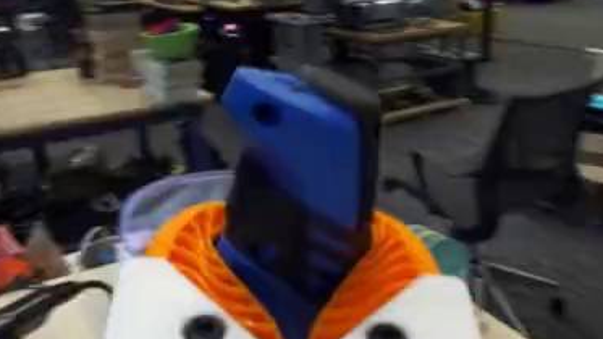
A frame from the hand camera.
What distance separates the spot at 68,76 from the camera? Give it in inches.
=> I'd estimate 111 inches.
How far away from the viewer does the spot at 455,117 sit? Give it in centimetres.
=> About 516 centimetres.
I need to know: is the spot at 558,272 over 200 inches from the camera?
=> No.
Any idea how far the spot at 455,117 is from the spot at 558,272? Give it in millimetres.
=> Looks like 2535 millimetres.
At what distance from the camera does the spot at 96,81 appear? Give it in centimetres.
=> It's roughly 273 centimetres from the lens.
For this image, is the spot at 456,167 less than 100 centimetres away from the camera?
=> No.
